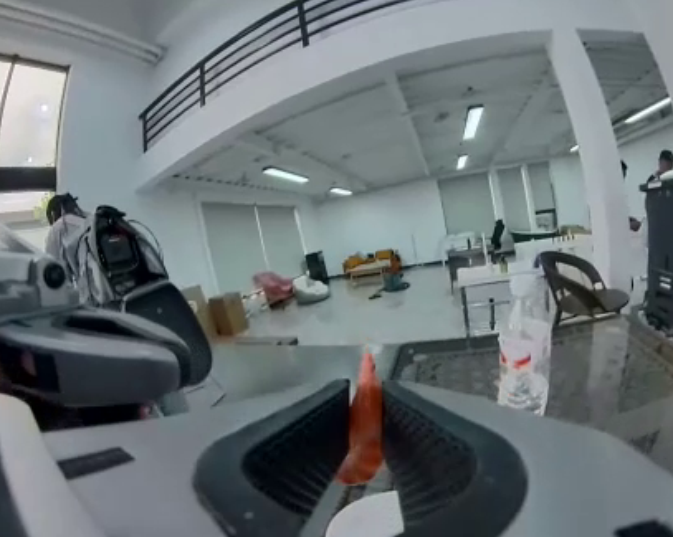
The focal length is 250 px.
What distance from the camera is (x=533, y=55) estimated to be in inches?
59.74

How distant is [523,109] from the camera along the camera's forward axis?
2.544 metres

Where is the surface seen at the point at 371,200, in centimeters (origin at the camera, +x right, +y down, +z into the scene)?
(84.8, -168.9, 602.1)

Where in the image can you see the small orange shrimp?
[364,428]

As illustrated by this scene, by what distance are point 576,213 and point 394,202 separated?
422.3 cm

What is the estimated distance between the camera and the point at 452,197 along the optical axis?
528.2 cm

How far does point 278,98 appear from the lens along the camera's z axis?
2.097m

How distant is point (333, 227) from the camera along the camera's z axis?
663.5 cm

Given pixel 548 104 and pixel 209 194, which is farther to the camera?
pixel 209 194

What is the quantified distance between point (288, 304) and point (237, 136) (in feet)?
11.469

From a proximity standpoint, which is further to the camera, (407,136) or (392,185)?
(392,185)

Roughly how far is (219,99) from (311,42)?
118.8 cm

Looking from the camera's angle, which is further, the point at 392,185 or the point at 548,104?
the point at 392,185

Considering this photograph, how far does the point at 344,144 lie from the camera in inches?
141.75

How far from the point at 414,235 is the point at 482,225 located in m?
1.660

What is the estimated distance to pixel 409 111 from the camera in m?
2.656

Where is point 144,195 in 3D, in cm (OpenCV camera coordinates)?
(-299.1, -107.6, 333.8)

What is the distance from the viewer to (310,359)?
1.981m
